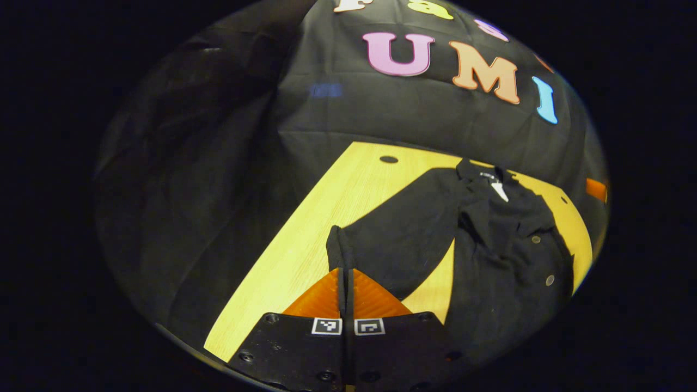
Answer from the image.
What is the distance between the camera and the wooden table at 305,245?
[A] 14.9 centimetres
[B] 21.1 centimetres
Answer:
[B] 21.1 centimetres
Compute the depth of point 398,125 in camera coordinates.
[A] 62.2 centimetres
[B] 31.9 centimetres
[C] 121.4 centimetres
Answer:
[A] 62.2 centimetres
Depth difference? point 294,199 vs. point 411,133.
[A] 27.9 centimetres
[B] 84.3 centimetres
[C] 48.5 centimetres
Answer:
[A] 27.9 centimetres
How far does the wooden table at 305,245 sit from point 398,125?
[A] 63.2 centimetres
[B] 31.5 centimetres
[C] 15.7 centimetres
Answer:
[A] 63.2 centimetres
